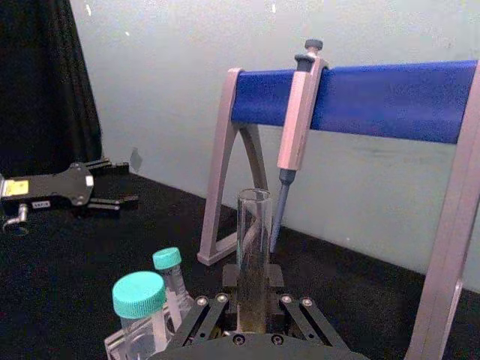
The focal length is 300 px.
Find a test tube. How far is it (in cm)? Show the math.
Pixel: (253, 215)
Edge pixels: (237, 260), (268, 260)
Apparent span = 268 − 237 = 31 px
Actual span ≈ 1.5 cm
Depth = focal length × actual span / apparent span = 300 × 1.5 / 31 = 14.5 cm
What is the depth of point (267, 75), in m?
0.366
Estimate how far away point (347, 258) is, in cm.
43.6
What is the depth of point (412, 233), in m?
0.402
